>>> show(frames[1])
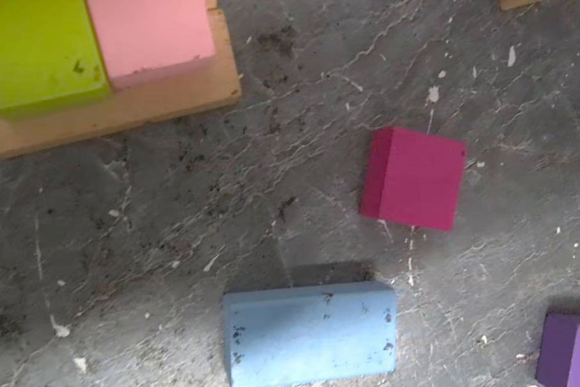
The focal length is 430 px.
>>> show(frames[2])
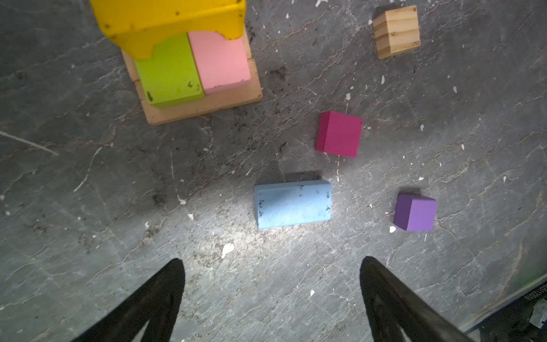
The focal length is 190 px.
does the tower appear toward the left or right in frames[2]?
left
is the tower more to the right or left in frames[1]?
left
